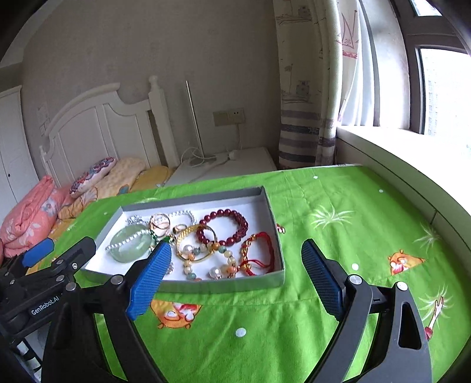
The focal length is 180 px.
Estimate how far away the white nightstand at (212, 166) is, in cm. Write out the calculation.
Physical size ≈ 50.4 cm
Edges: (174, 172), (271, 158)
Apparent size = sqrt((271 - 174)^2 + (172 - 158)^2) = 98 px
Depth = focal length * physical size / apparent size = 180 * 50.4 / 98 = 92.6 cm
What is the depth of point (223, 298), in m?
0.170
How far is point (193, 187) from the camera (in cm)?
39.9
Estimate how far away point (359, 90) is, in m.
0.404
